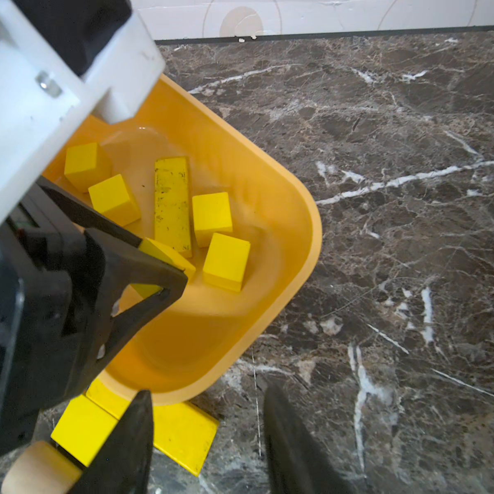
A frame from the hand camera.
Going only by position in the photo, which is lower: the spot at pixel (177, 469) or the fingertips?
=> The spot at pixel (177, 469).
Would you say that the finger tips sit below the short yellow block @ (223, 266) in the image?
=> Yes.
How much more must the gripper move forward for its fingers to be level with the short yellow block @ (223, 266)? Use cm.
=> Roughly 10.9 centimetres.
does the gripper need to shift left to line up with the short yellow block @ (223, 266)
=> No.
